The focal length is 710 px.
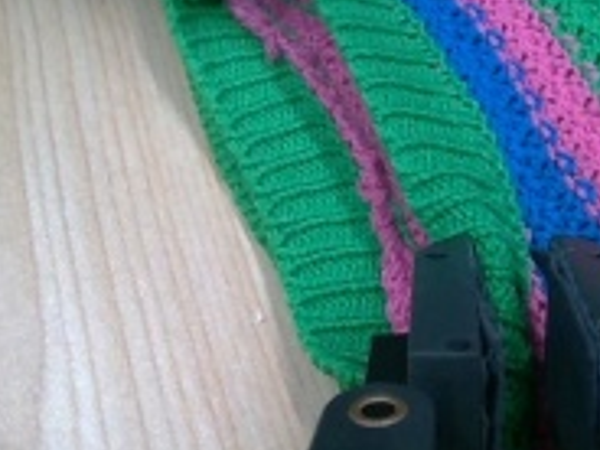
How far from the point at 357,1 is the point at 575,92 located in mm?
38

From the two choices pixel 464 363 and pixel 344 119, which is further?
pixel 344 119

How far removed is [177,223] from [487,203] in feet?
0.20

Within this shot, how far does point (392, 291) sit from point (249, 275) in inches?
1.32

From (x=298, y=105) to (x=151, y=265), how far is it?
38 millimetres

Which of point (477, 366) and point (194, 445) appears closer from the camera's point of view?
point (477, 366)

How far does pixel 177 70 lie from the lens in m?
0.15

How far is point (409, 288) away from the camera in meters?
0.10

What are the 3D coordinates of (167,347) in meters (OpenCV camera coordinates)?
(-0.021, 0.020, 0.122)

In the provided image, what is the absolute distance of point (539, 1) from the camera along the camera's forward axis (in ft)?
0.40

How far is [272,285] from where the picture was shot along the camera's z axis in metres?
0.12

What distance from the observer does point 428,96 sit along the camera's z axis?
4.20 inches

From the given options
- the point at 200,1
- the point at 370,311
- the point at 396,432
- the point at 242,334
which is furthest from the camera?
the point at 200,1

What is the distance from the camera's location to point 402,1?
133 millimetres

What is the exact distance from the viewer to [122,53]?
6.04 inches

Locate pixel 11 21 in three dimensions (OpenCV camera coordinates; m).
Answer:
(-0.057, -0.041, 0.160)

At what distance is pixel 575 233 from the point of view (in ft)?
0.31

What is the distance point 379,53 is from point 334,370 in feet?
0.15

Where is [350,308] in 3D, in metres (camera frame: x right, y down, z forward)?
(0.007, 0.011, 0.098)

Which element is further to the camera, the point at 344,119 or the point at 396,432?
the point at 344,119

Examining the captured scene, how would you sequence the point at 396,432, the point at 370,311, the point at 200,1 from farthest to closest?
the point at 200,1, the point at 370,311, the point at 396,432

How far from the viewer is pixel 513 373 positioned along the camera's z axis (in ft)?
0.29

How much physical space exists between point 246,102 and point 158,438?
0.180 ft
